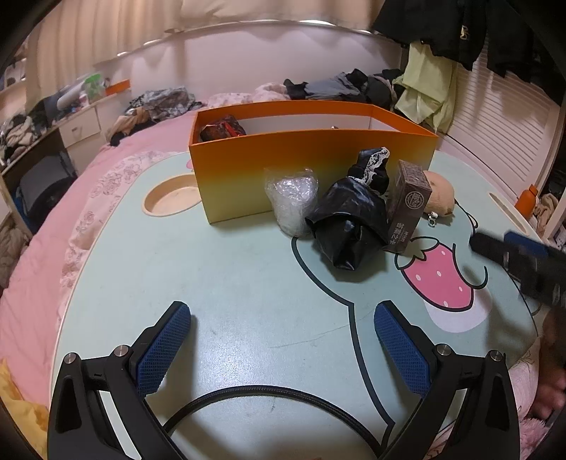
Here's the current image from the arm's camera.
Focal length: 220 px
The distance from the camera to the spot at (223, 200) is 15.4 centimetres.
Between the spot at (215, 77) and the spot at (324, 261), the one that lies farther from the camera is the spot at (215, 77).
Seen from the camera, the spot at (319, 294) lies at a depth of 12.3 centimetres.
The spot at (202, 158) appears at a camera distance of 12.6 centimetres.
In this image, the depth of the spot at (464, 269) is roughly 13.1 centimetres.
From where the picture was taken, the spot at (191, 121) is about 93.1 centimetres away.
